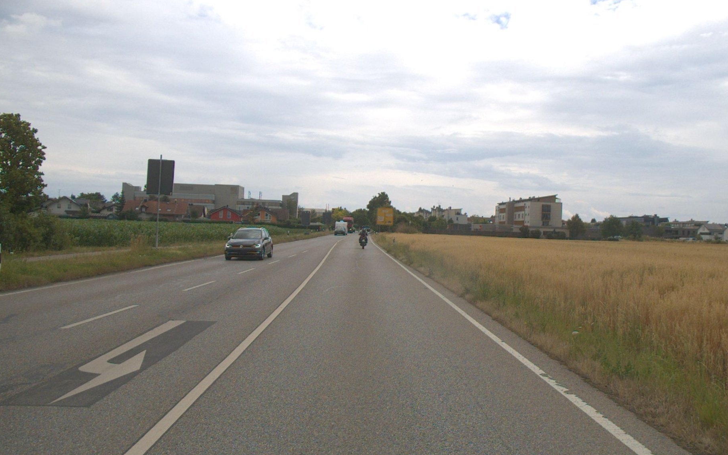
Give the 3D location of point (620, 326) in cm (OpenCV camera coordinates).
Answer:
(351, 129, 878)

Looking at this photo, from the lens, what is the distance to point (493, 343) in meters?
9.24

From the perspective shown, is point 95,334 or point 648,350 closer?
point 648,350

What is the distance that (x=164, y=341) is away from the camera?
8.72 m

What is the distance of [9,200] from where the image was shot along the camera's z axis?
99.9ft

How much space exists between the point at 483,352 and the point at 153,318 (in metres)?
5.63

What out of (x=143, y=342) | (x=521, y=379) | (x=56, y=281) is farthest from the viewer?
(x=56, y=281)

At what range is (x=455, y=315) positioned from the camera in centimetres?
1235

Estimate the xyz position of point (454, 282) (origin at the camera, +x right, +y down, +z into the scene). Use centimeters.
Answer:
(273, 158, 1951)

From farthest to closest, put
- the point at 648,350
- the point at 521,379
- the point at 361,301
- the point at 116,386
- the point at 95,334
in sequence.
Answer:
the point at 361,301 > the point at 95,334 > the point at 648,350 > the point at 521,379 > the point at 116,386

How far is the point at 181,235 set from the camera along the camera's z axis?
50.9 m

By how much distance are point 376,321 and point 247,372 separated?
4.46m

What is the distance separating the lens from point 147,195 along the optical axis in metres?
30.3

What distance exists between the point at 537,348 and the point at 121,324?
6.33 m

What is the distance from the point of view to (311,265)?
2810cm

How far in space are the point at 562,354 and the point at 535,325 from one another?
6.21 feet

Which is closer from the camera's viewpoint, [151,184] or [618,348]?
[618,348]

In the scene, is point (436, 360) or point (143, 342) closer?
point (436, 360)

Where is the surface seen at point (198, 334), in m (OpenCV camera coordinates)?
(-2.38, 1.46, 9.36)

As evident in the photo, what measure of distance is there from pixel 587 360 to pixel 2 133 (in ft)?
110

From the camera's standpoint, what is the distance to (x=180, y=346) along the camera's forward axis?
27.8 ft

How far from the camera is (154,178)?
3035cm

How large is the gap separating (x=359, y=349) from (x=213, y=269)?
55.7 feet
